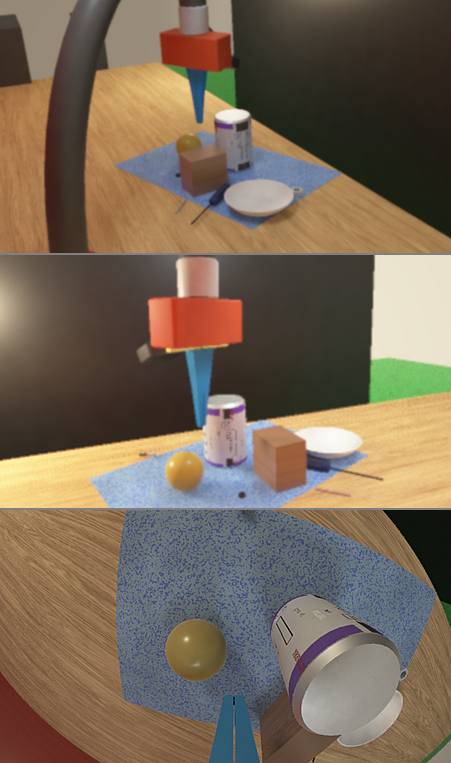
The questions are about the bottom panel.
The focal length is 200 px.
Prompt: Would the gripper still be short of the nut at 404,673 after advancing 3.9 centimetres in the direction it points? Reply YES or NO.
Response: YES

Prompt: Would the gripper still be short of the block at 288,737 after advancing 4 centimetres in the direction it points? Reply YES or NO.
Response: NO

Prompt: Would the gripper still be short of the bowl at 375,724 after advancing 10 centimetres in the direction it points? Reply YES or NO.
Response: NO

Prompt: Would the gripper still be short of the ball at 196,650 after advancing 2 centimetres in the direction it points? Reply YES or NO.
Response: YES

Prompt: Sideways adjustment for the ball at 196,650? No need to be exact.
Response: 3 centimetres left

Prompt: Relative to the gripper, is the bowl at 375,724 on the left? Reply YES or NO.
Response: NO

